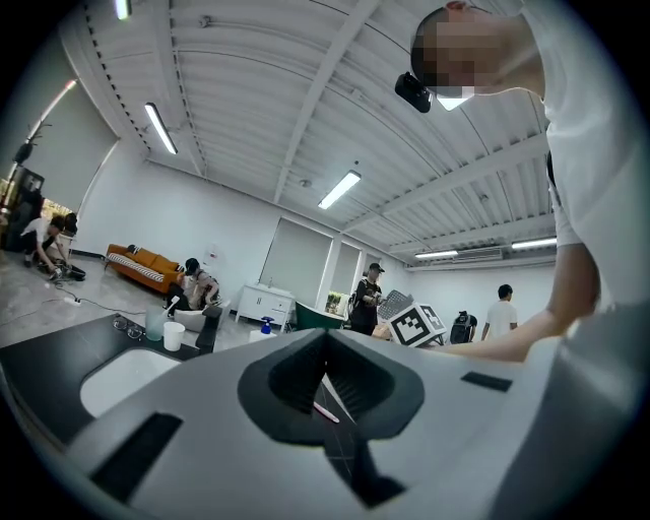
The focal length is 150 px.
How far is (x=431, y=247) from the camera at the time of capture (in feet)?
11.17

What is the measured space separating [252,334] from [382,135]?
7.070 ft

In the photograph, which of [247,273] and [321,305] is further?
[321,305]

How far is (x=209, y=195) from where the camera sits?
2.97m

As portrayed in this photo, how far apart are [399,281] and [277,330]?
421.3cm

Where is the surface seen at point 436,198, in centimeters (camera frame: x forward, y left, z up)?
(211.1, -185.7, 96.1)

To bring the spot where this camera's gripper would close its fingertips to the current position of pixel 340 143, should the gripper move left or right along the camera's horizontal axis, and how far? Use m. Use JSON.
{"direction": "right", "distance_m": 0.216}

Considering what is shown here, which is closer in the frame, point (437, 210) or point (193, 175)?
point (437, 210)

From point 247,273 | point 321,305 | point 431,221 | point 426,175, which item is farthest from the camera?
point 321,305

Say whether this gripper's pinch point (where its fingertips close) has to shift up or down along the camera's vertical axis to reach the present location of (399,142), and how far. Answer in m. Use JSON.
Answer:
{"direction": "up", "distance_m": 1.412}

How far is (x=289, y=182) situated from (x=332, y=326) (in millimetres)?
3111

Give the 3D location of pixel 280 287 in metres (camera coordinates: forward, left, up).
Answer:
(3.579, 1.032, -0.756)

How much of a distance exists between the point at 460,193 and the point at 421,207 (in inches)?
29.21

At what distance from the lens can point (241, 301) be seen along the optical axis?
8.669 ft

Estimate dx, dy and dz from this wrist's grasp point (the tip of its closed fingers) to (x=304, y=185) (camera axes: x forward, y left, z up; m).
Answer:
(2.099, 0.305, 1.146)

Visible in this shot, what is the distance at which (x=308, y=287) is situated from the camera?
3866 mm

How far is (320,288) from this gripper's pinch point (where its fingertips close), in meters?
3.95

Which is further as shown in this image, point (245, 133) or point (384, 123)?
point (245, 133)

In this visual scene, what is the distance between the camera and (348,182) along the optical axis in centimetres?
196.5

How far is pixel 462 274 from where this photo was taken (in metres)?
3.53

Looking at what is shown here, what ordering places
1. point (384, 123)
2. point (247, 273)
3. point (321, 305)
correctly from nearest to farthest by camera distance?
point (384, 123) < point (247, 273) < point (321, 305)

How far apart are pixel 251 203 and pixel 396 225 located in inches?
133.94

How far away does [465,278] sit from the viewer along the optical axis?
3.42 m

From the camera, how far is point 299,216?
3.90 m

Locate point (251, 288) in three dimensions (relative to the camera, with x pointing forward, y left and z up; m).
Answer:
(2.731, 1.376, -0.617)

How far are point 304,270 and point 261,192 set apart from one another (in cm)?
216.5

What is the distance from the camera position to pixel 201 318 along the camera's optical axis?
166.1 cm
